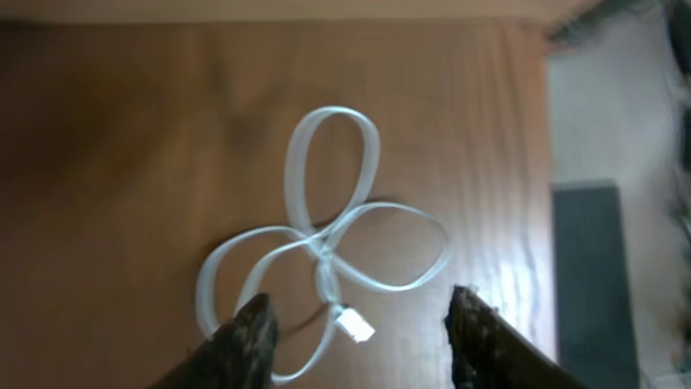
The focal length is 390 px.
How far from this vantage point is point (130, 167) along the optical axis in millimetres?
283

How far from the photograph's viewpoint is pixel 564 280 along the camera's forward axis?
118.7 cm

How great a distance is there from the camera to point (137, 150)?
11.15 inches

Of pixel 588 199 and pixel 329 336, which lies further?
pixel 588 199

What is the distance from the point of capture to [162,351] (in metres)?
0.287

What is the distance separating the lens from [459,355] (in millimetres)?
86

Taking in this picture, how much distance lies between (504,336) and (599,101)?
1.403 meters

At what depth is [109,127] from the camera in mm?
281

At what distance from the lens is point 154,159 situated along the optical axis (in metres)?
0.284

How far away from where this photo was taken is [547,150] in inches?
12.18

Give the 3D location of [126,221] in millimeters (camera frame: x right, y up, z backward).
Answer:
(-161, -20, -283)

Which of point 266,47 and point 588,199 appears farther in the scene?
point 588,199

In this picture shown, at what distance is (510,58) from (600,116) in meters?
1.124

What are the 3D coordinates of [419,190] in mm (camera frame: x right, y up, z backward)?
(58, 3, -301)

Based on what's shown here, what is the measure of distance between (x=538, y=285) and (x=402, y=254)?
0.385 feet

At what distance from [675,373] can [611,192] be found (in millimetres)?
639

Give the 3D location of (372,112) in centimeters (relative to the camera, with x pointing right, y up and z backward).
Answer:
(2.1, 6.3, -29.7)

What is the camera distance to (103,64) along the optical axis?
280mm

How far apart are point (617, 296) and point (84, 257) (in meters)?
1.438

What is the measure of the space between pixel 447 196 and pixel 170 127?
0.217 m

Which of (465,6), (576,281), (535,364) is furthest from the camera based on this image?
(576,281)

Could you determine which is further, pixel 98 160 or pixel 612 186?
pixel 612 186

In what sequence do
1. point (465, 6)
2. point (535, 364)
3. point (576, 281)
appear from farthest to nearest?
point (576, 281), point (465, 6), point (535, 364)
